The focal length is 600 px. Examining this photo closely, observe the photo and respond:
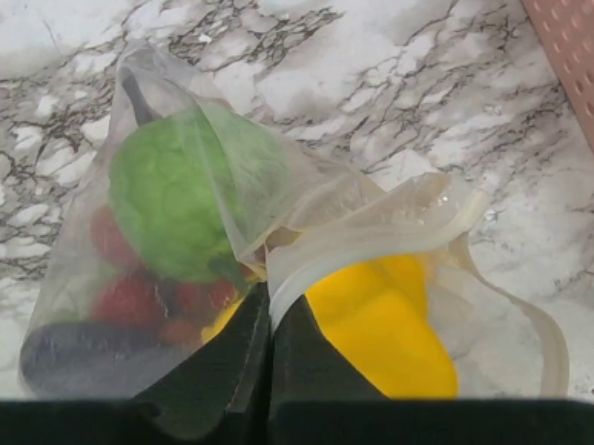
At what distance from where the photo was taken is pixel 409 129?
1.249ft

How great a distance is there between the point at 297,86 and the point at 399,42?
0.074 meters

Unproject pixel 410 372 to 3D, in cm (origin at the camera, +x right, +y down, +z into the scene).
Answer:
(3.9, 5.2, 20.7)

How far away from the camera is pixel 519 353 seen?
1.161 ft

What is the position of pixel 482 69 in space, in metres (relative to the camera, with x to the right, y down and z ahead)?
(0.120, -0.099, 0.386)

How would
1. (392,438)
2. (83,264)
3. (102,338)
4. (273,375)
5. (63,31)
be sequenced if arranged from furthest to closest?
1. (63,31)
2. (83,264)
3. (102,338)
4. (273,375)
5. (392,438)

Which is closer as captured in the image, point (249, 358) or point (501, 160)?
point (249, 358)

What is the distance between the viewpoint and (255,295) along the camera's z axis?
133 millimetres

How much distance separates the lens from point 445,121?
1.249 feet

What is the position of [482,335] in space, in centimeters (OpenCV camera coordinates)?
(11.1, 6.7, 35.7)

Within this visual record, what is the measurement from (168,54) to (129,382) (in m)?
0.210

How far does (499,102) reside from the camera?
0.382 m

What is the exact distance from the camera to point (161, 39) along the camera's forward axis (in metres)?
0.398

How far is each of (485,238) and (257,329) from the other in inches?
11.23

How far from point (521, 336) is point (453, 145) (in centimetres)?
12.4

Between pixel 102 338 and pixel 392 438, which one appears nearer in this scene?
pixel 392 438

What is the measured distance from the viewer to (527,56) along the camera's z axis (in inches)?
15.21

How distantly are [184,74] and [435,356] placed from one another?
0.260 metres

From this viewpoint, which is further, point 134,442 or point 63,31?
point 63,31

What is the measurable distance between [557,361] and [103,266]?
0.275 m

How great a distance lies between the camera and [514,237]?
36.6cm

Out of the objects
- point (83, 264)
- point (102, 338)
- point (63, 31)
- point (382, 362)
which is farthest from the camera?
point (63, 31)

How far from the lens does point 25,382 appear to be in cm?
36.1
